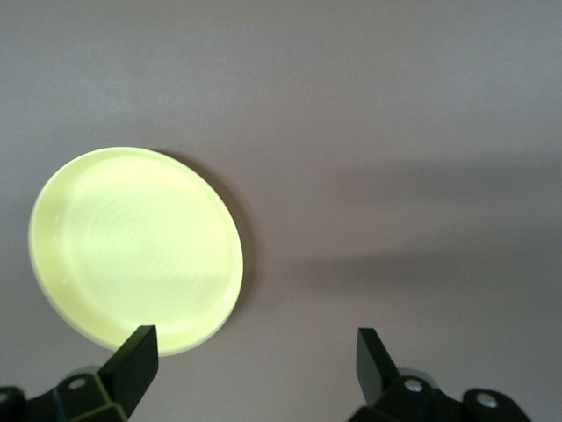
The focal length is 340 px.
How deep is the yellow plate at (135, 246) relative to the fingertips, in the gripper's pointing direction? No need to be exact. Still 14 cm.
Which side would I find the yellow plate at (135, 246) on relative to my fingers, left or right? left
